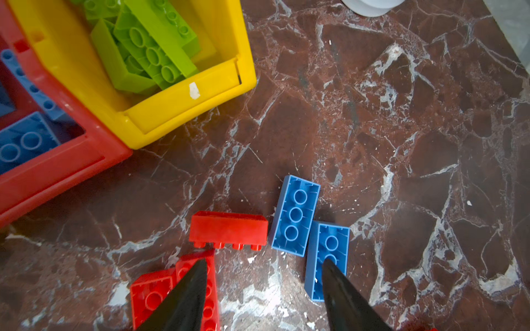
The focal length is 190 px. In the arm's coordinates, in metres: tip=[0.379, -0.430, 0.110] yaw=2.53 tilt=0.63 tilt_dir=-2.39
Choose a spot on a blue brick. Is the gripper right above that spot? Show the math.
Blue brick: pixel (327, 249)
Going straight down, the gripper lands at: (252, 240)
Offset right in the picture: about 0.072 m
Offset up in the picture: about -0.013 m
Picture right, in the arm's axes = (cos(yaw), sin(yaw)) = (cos(2.53), sin(2.53)) = (-0.819, 0.574)
Picture up, in the arm's axes = (-sin(yaw), cos(yaw)) = (-0.574, -0.819)
Move = offset right * picture right + offset up * picture up = 0.072 * (-0.819, 0.574) + (-0.013) * (-0.574, -0.819) = (-0.052, 0.052) m
New position = tip + move = (0.379, -0.430) + (-0.052, 0.052) = (0.327, -0.378) m
Length of the move = sqrt((-0.052)^2 + 0.052^2) = 0.074 m
Lined up (within 0.02 m)? 0.074 >= 0.02, so no
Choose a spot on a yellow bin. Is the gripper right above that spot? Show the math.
Yellow bin: pixel (183, 112)
Going straight down, the gripper lands at: (252, 240)
Offset right in the picture: about -0.059 m
Offset up in the picture: about 0.099 m
Picture right, in the arm's axes = (cos(yaw), sin(yaw)) = (cos(2.53), sin(2.53)) = (-0.819, 0.574)
Picture up, in the arm's axes = (-sin(yaw), cos(yaw)) = (-0.574, -0.819)
Move = offset right * picture right + offset up * picture up = -0.059 * (-0.819, 0.574) + 0.099 * (-0.574, -0.819) = (-0.009, -0.115) m
New position = tip + move = (0.379, -0.430) + (-0.009, -0.115) = (0.370, -0.545) m
Length of the move = sqrt((-0.009)^2 + (-0.115)^2) = 0.115 m
Lined up (within 0.02 m)? 0.115 >= 0.02, so no
